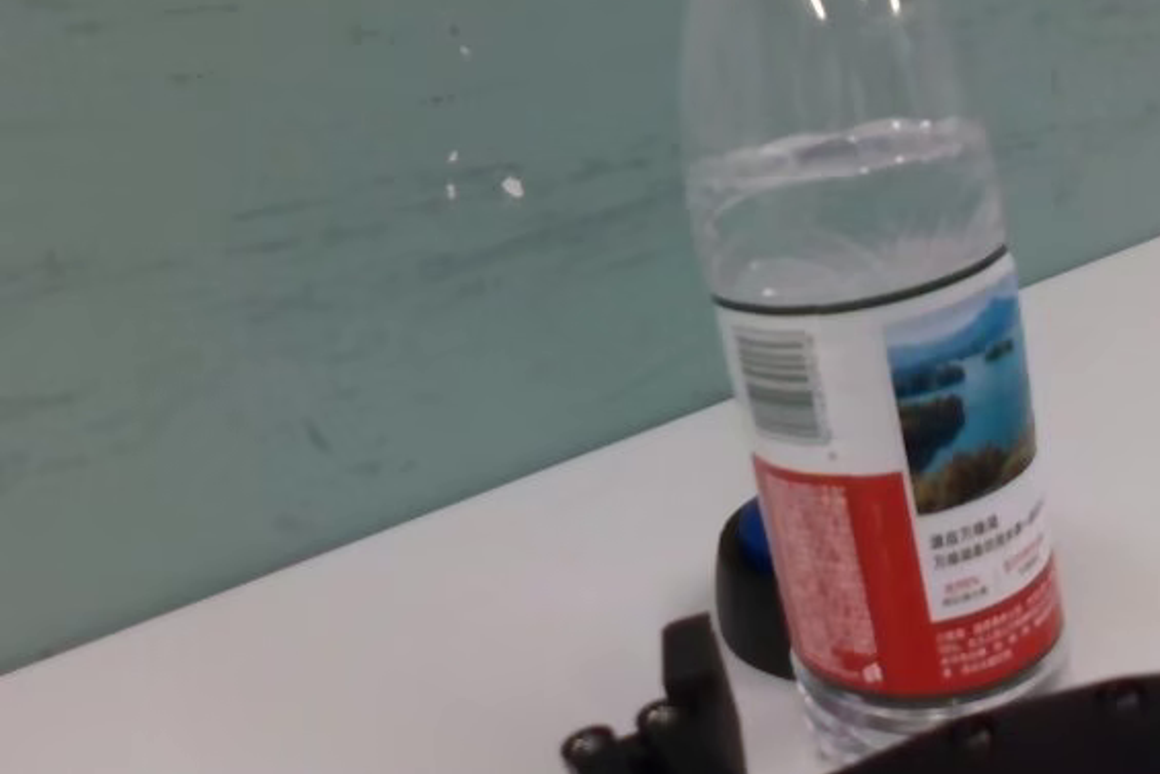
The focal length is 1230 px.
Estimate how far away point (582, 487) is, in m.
0.522
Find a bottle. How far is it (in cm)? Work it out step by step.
Pixel: (842, 187)
Edge pixels: (716, 316), (1007, 249)
Size in the image = sqrt((1007 - 716)^2 + (316 - 249)^2) = 299 px
True size: about 6.0 cm
Depth = focal length * true size / size in the image = 1230 * 6.0 / 299 = 24.7 cm
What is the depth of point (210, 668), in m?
0.437
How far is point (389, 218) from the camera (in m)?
0.503
